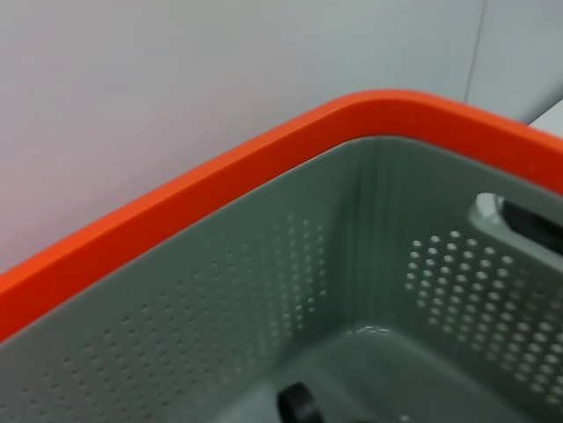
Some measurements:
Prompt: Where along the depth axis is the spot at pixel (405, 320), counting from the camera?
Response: 15 in

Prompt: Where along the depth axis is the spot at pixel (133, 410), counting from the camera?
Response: 11 in

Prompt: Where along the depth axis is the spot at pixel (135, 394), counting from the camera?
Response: 11 in

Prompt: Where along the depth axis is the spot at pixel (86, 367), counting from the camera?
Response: 10 in

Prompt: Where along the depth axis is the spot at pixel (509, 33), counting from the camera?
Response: 18 in

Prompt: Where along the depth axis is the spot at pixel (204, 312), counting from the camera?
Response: 11 in

